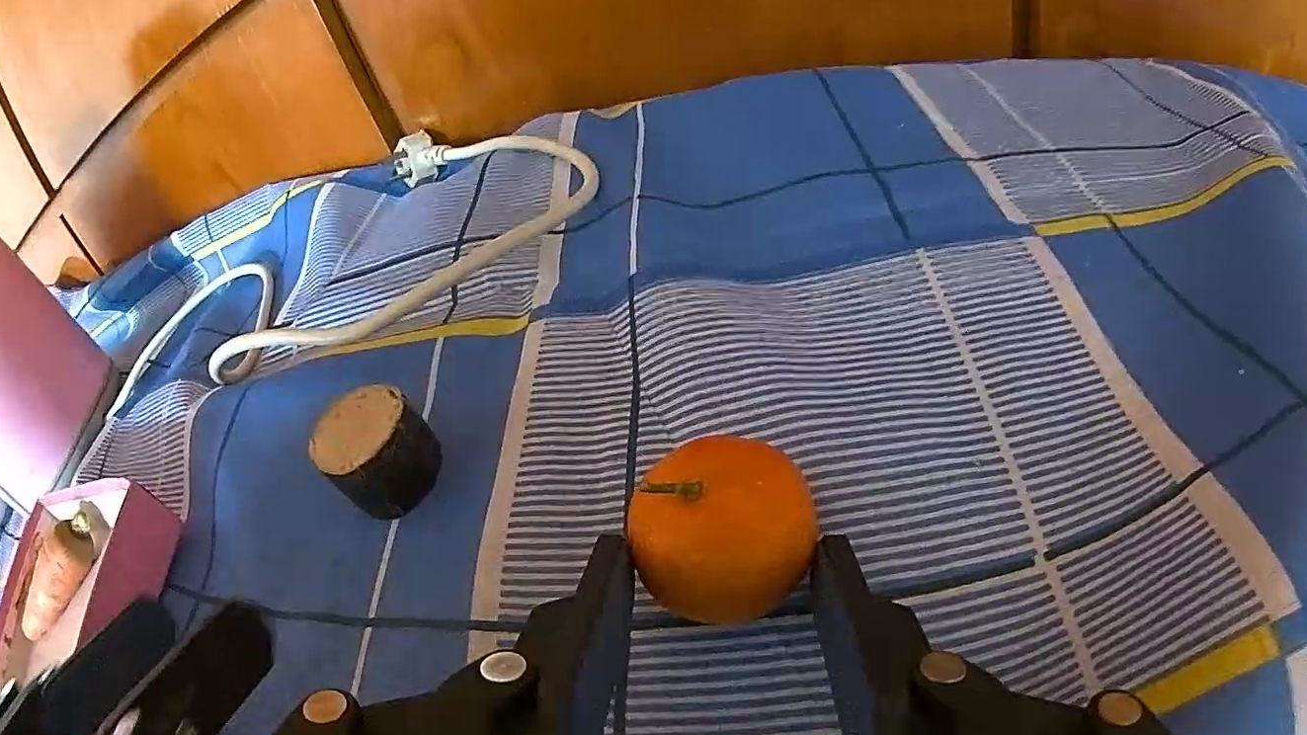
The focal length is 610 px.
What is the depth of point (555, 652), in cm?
8.2
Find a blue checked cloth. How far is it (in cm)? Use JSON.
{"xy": [1142, 370], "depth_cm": 14.1}
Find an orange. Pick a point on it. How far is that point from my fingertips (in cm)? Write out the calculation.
Where the fingertips would meet: pixel (726, 556), depth ≈ 12.9 cm
Orange: pixel (720, 527), depth ≈ 10.8 cm
Forward = object depth − fingertip depth = 10.8 − 12.9 = -2.1 cm
Right of the fingertips ≈ -0.1 cm
Down from the fingertips ≈ -1.2 cm
Total distance = √(forward² + right² + down²) = √((-2.1)² + (-0.1)² + (-1.2)²) = 2.4 cm
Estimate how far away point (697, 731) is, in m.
0.111
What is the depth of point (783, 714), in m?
0.111
